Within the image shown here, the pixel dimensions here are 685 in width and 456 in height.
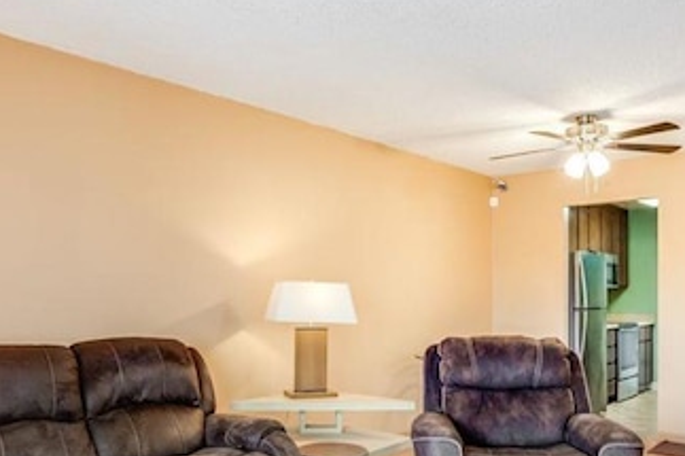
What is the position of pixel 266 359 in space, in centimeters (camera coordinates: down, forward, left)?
(88, 416, 51)

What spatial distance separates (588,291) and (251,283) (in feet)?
12.1

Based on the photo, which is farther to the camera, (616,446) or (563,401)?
(563,401)

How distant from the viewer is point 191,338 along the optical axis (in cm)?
376

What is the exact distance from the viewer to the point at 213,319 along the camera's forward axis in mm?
3886

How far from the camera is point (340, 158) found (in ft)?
16.1

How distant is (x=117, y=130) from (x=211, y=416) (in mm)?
1629

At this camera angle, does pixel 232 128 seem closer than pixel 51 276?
No

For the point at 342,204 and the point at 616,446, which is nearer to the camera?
the point at 616,446

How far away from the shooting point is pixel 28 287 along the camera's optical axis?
3.09 meters

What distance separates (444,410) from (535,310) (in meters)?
3.09

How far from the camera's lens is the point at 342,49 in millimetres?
3327

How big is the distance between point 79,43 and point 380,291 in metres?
2.88

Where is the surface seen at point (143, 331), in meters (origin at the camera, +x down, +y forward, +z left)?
(0.59, 3.54, 1.13)

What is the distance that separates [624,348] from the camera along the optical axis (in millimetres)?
7349

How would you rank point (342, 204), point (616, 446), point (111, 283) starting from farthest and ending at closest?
point (342, 204), point (111, 283), point (616, 446)

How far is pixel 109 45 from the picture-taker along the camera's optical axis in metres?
3.26

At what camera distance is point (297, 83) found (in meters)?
3.84

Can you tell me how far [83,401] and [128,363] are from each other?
0.89 ft

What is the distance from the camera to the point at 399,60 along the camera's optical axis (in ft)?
11.4

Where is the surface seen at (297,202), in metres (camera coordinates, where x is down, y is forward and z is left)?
(-0.16, 4.51, 0.32)

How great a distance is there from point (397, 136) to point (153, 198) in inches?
82.3

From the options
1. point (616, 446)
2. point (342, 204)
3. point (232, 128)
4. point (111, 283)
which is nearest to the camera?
point (616, 446)
